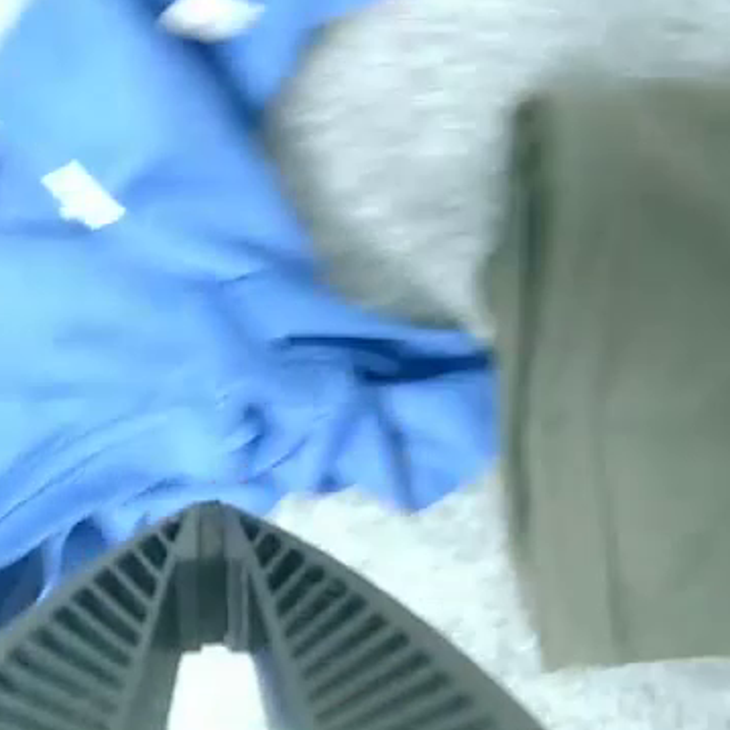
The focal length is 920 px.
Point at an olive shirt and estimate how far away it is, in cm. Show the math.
Pixel: (728, 350)
Endpoints: (703, 78), (716, 656)
Apparent size = √((716 - 703)² + (656 - 78)²) = 578 px
True size ≈ 16.2 cm
Distance from the camera = focal length × true size / apparent size = 920 × 16.2 / 578 = 25.8 cm
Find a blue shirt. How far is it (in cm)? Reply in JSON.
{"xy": [141, 289], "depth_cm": 24.4}
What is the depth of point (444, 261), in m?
0.27
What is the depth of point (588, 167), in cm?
26.2
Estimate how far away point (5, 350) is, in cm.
25.2
